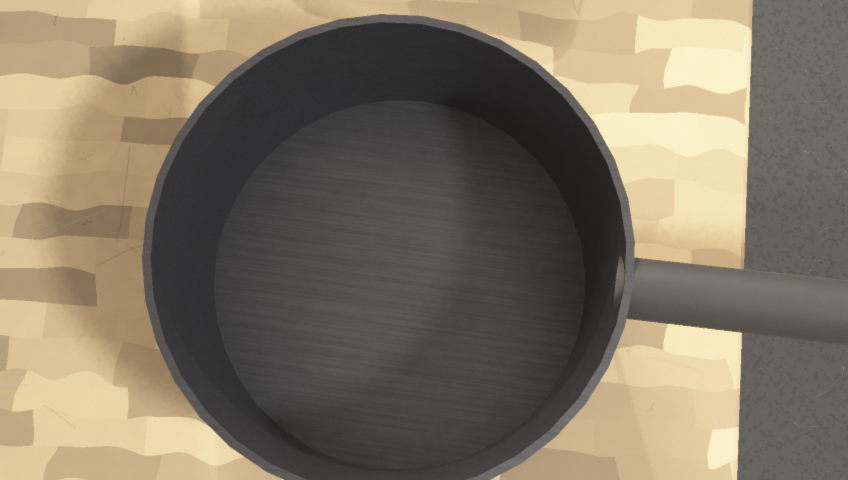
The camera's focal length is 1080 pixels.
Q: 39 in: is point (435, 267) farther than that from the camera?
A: no
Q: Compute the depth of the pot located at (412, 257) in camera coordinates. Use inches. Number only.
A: 18.2
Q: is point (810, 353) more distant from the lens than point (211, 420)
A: yes
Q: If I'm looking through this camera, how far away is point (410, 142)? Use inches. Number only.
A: 18.6
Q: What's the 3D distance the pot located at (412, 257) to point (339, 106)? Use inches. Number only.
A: 2.9
